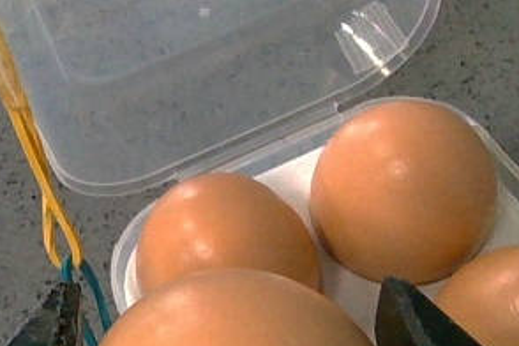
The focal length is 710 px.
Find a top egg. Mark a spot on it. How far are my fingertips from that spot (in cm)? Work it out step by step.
Where the fingertips would meet: at (212, 306), depth: about 10.0 cm
Top egg: at (405, 179), depth: about 15.3 cm
Ahead = object depth - fingertip depth = 15.3 - 10.0 = 5.3 cm
Right of the fingertips: about 4.6 cm
Down from the fingertips: about -1.6 cm
Distance = sqrt(ahead^2 + right^2 + down^2) = sqrt(5.3^2 + 4.6^2 + (-1.6)^2) = 7.2 cm
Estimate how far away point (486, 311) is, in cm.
13.0
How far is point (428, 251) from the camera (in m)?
0.153
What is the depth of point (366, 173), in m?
0.157
